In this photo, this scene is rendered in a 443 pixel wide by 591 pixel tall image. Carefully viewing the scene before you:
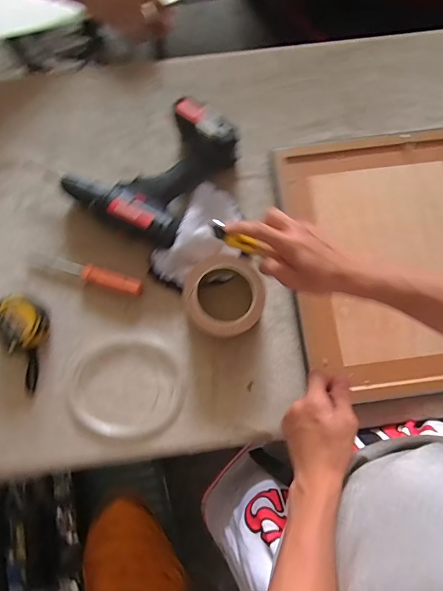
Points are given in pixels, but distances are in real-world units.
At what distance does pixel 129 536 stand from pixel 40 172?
2.319 ft

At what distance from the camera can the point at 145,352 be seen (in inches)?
21.73

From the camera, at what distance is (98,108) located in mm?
637

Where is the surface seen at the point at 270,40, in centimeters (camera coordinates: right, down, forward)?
(19.6, -102.6, 157.8)

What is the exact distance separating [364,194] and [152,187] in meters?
0.31

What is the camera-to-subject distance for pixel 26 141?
0.61 m

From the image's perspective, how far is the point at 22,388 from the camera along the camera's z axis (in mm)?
538

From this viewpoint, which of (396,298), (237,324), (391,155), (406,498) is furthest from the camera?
(391,155)

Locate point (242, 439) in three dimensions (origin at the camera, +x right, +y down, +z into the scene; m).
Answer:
(0.029, 0.195, 0.528)

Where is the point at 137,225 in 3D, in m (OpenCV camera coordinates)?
(-0.117, -0.099, 0.550)

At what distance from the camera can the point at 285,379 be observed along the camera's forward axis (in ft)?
1.79

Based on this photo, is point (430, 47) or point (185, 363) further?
point (430, 47)

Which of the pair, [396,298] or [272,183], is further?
[272,183]

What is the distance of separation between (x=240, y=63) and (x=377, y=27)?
98.5 centimetres

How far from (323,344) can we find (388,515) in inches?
10.36

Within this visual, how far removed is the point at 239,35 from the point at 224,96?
1179 mm

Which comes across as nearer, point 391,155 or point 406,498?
point 406,498

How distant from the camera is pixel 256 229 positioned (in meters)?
0.43

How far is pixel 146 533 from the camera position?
81.5 centimetres

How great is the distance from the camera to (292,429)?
420 millimetres

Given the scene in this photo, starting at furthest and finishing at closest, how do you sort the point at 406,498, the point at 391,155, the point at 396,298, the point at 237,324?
1. the point at 391,155
2. the point at 237,324
3. the point at 396,298
4. the point at 406,498

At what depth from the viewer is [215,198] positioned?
0.58 meters

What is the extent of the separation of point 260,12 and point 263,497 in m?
1.64
